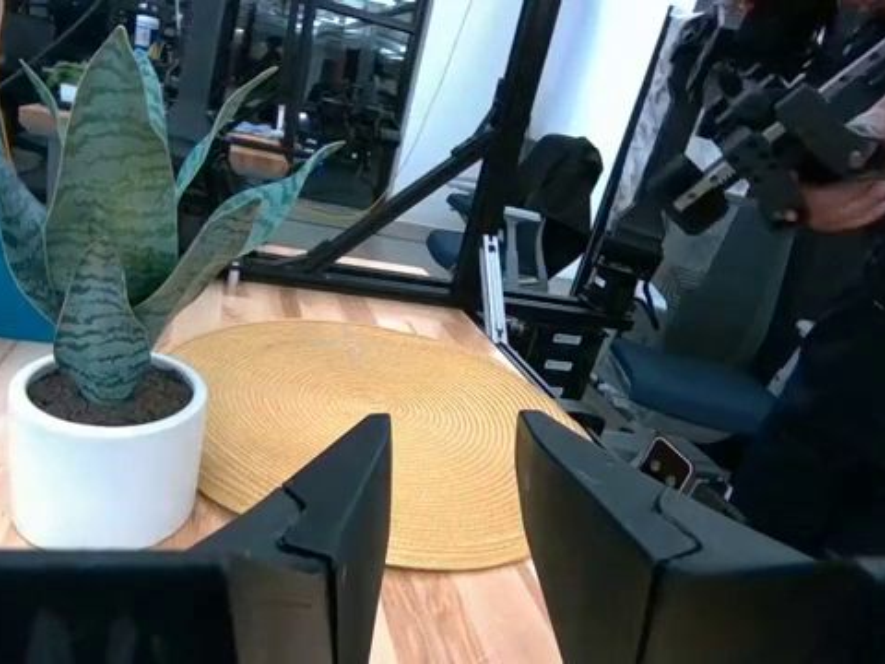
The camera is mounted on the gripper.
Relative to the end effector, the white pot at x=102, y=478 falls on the left.
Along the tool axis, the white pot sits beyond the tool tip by six inches.
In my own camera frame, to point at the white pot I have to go down.
